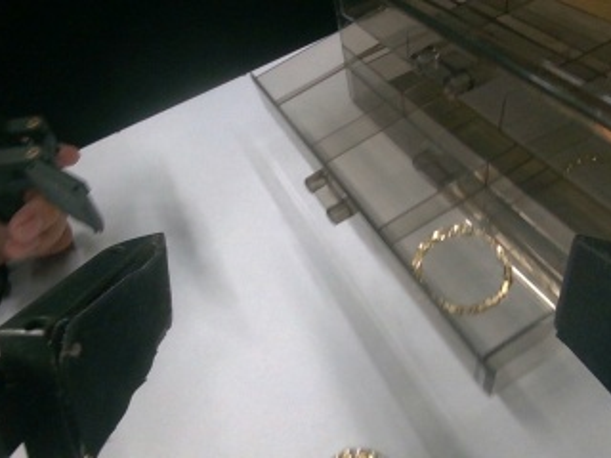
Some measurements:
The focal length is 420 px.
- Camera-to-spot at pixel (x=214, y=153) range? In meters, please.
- Approx. 0.329 m.
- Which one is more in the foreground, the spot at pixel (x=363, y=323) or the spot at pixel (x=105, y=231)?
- The spot at pixel (x=363, y=323).
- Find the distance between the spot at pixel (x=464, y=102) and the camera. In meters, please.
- Approx. 0.192 m.
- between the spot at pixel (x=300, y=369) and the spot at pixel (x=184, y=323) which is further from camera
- The spot at pixel (x=184, y=323).
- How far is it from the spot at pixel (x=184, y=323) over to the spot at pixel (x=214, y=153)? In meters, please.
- Approx. 0.143 m.
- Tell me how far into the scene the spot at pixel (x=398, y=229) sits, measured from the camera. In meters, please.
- Approx. 0.247 m.
